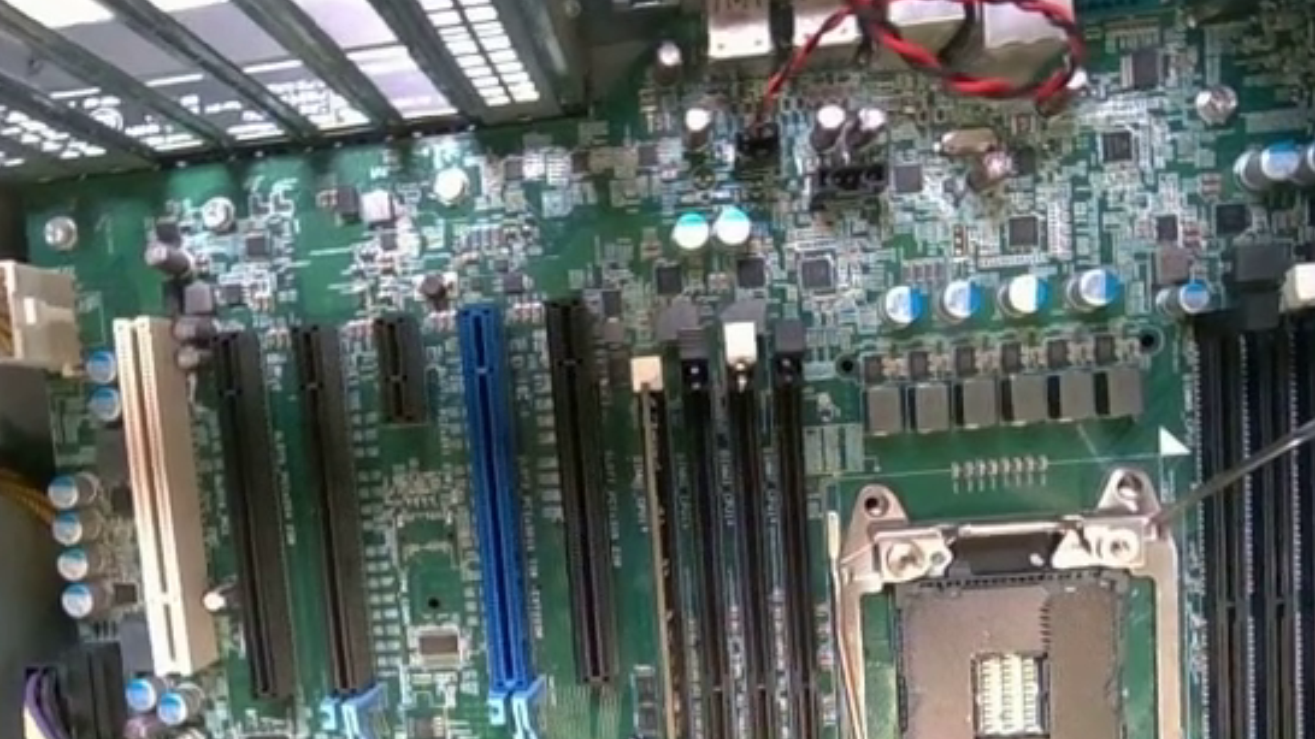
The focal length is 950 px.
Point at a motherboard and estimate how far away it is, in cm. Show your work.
Pixel: (593, 314)
Edges: (59, 466), (1217, 466)
Size in pixels = 1217 - 59 = 1158 px
Real size: about 27.7 cm
Distance from the camera = focal length * real size / size in pixels = 950 * 27.7 / 1158 = 22.7 cm
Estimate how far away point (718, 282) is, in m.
0.219
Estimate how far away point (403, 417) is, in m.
0.222
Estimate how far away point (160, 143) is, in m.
0.217
